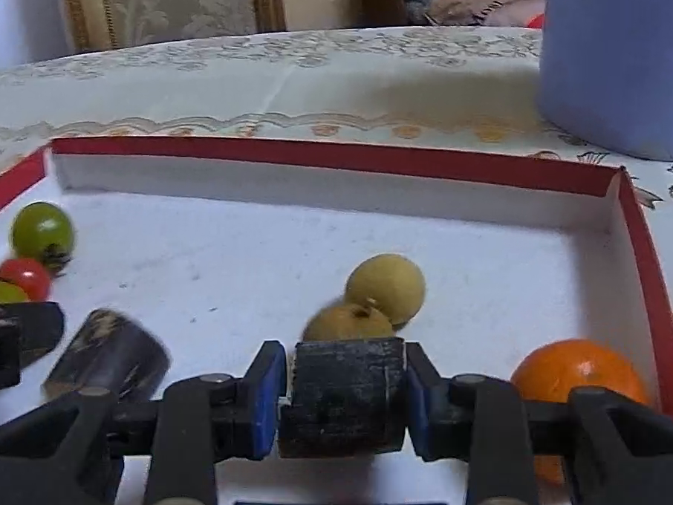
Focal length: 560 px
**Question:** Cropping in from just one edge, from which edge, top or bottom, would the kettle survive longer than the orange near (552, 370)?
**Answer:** Bottom

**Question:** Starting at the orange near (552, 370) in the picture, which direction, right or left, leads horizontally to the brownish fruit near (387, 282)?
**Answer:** Left

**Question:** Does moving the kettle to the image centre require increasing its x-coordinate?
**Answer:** No

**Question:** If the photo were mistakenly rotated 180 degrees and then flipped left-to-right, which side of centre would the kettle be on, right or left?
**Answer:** Right

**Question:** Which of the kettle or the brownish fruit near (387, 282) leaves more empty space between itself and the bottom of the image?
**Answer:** The kettle

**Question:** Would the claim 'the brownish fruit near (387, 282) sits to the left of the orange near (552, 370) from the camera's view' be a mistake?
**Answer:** No

